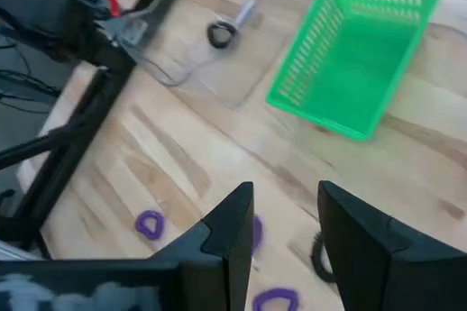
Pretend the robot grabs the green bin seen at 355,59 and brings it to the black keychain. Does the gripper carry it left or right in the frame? left
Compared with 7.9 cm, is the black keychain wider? no
